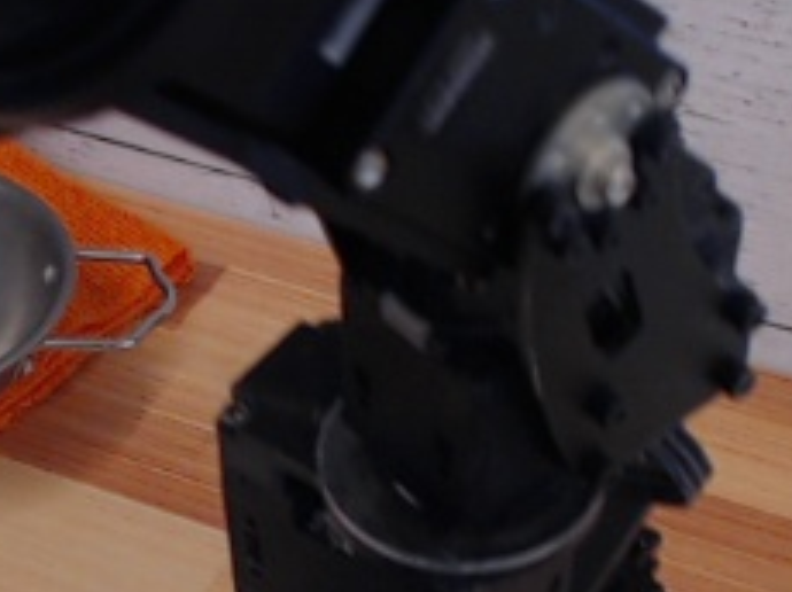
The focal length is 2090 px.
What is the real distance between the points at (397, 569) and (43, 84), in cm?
12.4
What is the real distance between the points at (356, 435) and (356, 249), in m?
0.031
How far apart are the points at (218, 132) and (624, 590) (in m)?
0.166
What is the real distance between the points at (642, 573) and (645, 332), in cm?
9.9
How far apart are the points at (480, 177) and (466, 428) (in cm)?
5.0
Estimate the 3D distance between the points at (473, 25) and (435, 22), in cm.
0.4
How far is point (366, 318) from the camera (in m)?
0.267
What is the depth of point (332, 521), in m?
0.296
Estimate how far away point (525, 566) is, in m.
0.278
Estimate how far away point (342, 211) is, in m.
0.208
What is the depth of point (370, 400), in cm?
27.9
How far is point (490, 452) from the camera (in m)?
0.264
